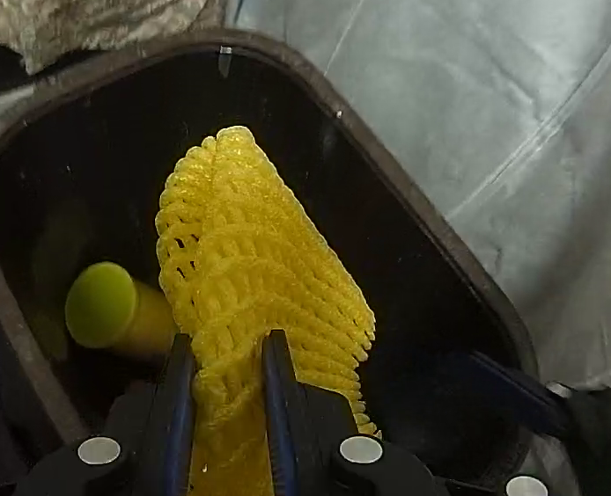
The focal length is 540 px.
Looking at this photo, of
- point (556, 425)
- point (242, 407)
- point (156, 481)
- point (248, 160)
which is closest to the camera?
point (156, 481)

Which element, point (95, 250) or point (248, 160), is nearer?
point (248, 160)

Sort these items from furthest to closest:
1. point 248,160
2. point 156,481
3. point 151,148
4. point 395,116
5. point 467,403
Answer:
point 395,116
point 151,148
point 467,403
point 248,160
point 156,481

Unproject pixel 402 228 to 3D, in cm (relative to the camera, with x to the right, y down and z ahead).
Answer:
(5.3, -1.0, 29.1)

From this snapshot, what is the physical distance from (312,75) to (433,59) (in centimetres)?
9.0

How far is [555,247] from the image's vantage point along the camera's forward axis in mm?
332

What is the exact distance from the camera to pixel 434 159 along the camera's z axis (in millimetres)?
376

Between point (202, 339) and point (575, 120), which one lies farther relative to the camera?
point (575, 120)

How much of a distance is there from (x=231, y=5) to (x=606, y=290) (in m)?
0.642

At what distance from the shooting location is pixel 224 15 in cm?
70.2

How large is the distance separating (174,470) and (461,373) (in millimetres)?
197

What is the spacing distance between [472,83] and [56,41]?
0.506m

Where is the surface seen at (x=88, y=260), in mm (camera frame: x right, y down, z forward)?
(-173, 12, 408)

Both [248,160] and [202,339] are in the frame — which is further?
[248,160]

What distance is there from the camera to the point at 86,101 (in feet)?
0.895

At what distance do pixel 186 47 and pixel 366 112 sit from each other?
0.515 ft

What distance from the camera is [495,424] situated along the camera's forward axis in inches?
10.16

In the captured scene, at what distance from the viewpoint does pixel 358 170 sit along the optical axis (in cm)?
29.8

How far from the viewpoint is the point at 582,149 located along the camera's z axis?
29.0 centimetres

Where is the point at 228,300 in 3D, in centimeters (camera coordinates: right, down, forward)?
(-1.7, 1.2, 12.0)

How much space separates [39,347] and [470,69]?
0.949 feet

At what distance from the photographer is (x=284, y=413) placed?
91 mm

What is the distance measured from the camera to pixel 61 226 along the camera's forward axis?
33.7cm
